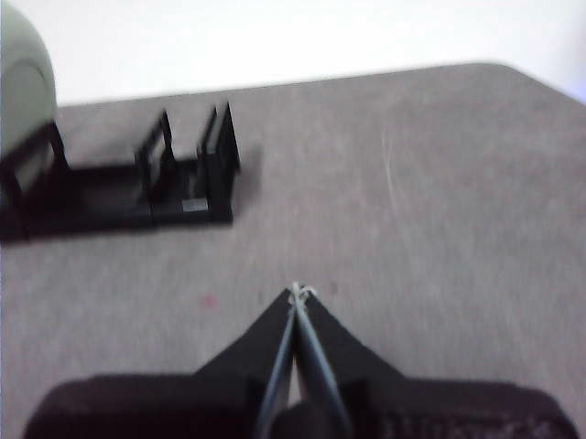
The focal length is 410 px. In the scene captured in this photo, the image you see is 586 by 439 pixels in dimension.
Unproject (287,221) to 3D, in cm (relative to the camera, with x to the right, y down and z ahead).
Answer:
(-1.2, 0.3, 36.9)

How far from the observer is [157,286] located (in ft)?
1.017

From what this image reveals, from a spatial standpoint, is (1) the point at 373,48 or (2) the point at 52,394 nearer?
(2) the point at 52,394

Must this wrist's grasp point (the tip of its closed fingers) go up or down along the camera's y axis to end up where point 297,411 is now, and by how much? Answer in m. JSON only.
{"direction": "down", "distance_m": 0.024}

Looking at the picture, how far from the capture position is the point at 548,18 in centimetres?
69.9

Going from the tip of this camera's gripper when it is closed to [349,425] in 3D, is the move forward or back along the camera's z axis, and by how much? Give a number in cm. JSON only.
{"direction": "back", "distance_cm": 6.5}

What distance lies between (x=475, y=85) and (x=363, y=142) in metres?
0.255

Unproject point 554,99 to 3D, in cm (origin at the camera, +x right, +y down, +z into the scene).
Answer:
(33.9, -15.9, 55.3)

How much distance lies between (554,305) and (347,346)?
234 mm

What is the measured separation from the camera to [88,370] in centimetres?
25.2

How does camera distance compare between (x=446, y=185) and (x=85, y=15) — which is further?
(x=85, y=15)

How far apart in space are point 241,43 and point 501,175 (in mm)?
477

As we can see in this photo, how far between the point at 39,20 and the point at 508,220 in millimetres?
720

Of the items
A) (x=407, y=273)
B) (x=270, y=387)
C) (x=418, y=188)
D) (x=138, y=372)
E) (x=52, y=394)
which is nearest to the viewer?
(x=52, y=394)

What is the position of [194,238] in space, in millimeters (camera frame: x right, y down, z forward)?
(-92, 17, 360)

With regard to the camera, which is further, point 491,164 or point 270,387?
point 491,164

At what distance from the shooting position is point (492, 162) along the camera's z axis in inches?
16.77

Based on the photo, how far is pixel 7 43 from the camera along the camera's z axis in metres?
0.321

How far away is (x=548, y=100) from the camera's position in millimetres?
552

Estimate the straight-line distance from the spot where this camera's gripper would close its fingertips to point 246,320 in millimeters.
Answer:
153

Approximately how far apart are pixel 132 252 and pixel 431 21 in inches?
24.04

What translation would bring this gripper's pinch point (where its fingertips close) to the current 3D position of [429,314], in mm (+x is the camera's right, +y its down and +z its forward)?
(84, 37, 136)

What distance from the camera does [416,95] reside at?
2.001 feet

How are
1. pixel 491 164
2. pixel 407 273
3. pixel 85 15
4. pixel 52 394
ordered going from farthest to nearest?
pixel 85 15
pixel 491 164
pixel 407 273
pixel 52 394

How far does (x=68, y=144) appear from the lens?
1.828 ft

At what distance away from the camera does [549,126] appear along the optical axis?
48.3 cm

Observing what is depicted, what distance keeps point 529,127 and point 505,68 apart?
10.37 inches
